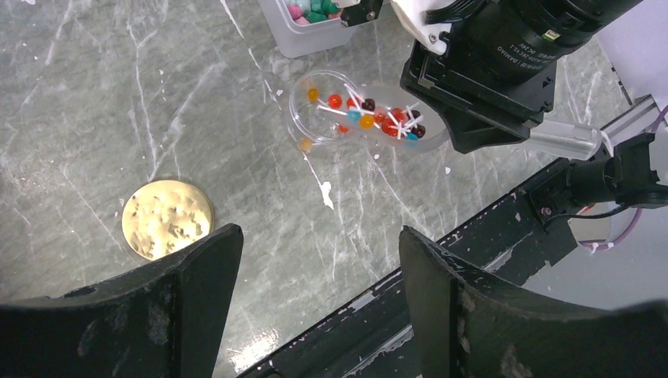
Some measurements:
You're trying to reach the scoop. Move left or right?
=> Right.
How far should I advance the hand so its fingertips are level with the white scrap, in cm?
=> Approximately 17.2 cm.
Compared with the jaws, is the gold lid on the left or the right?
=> Left.
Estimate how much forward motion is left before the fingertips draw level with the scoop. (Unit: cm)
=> Approximately 16.1 cm.
